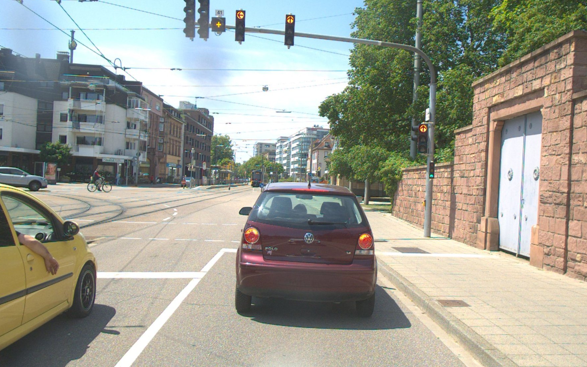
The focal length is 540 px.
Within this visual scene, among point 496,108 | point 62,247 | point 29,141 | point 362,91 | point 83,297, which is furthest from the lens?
point 29,141

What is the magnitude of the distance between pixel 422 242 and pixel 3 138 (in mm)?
64096

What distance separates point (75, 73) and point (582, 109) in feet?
246

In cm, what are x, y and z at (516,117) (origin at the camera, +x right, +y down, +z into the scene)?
(492, -138, 1172)

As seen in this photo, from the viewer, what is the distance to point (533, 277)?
8.36 meters

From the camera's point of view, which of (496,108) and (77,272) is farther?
(496,108)

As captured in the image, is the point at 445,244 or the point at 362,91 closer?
the point at 445,244

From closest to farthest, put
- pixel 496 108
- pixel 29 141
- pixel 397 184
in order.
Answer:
pixel 496 108
pixel 397 184
pixel 29 141

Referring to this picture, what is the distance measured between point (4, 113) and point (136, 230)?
59.3 m

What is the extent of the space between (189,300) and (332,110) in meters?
22.6

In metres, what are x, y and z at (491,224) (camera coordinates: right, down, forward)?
(4.58, 0.90, 12.28)

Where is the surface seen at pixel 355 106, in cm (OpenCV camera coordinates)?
(313, -368, 2683)

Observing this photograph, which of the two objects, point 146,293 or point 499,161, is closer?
point 146,293

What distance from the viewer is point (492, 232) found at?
12.3m

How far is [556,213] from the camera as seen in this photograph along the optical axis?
30.1 feet

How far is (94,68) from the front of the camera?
74.2 meters

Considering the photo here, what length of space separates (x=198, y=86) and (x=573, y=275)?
37.7 metres

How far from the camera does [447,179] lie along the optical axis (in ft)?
52.2

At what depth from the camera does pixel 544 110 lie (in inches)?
389

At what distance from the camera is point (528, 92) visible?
1060cm

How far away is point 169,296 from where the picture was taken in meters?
6.80

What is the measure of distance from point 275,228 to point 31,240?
2.37m

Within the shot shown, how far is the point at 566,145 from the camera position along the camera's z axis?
8.95 metres
